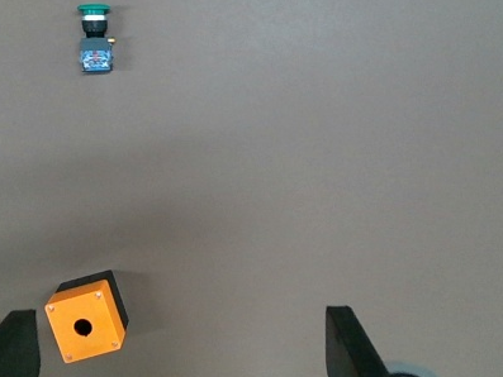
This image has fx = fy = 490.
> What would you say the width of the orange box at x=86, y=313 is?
The orange box at x=86, y=313: about 8.9 cm.
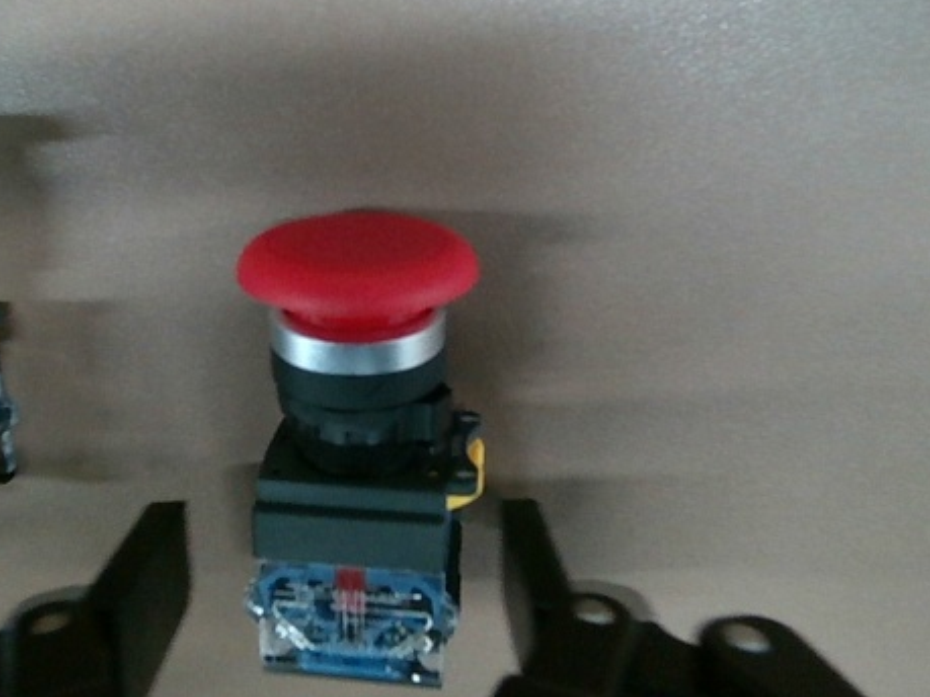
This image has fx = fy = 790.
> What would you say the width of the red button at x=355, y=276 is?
The red button at x=355, y=276: about 3.9 cm.
